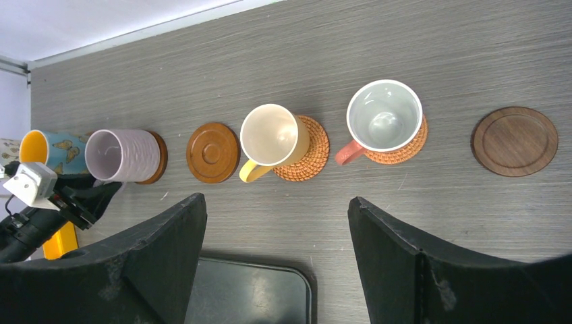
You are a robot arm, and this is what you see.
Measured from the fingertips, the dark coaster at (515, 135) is 37.9 centimetres away.
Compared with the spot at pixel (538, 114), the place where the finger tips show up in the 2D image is lower.
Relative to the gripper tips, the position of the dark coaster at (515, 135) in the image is higher.
